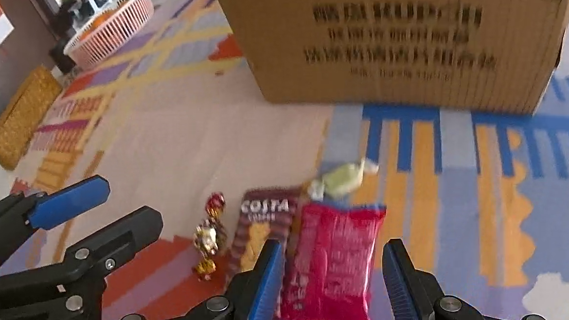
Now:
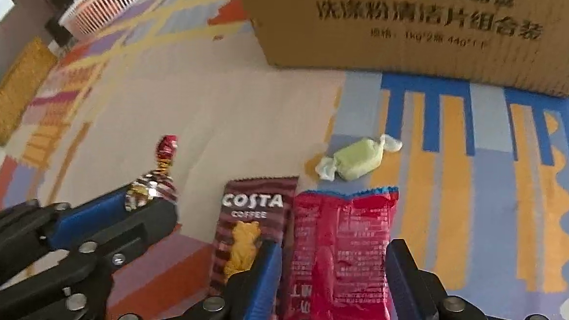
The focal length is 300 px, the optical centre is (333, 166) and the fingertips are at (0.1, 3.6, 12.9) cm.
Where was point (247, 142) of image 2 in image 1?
[250, 168]
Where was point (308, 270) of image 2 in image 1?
[306, 265]
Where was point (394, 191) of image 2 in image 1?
[382, 205]
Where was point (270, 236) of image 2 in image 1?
[277, 235]
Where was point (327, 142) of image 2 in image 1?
[317, 167]
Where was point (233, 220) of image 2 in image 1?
[249, 222]
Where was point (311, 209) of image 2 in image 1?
[315, 216]
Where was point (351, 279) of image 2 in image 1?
[339, 275]
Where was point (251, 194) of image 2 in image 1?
[263, 200]
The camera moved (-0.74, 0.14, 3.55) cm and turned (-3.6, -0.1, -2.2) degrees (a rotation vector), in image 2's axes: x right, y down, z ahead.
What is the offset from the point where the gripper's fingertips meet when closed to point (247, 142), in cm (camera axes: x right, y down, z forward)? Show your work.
In image 1: (250, 168)
Lens distortion: small
With the camera's turn undone = (250, 168) rotated by (3.6, 0.1, 2.2) degrees = (251, 146)
Shift in x = 251 - 247 = 4 px, too small to triangulate
Depth by eye ~ 19.5 cm
Right of the camera ~ -5.8 cm
Down from the camera ~ -1.6 cm
From the fingertips = (right, down, depth) - fingertips = (-5.8, -1.6, 19.5) - (0.1, 3.6, 12.9) = (-5.9, -5.2, 6.6) cm
If I closed now, would that point be between the fingertips? no
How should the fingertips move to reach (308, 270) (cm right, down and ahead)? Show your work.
In image 1: (306, 265)
Lens distortion: too large to triangulate
Depth by eye ~ 13.2 cm
Right of the camera ~ -1.2 cm
Down from the camera ~ 4.8 cm
From the fingertips = (right, down, depth) - fingertips = (-1.2, 4.8, 13.2) - (0.1, 3.6, 12.9) = (-1.3, 1.2, 0.3) cm
If I closed now, would that point be between the fingertips? maybe
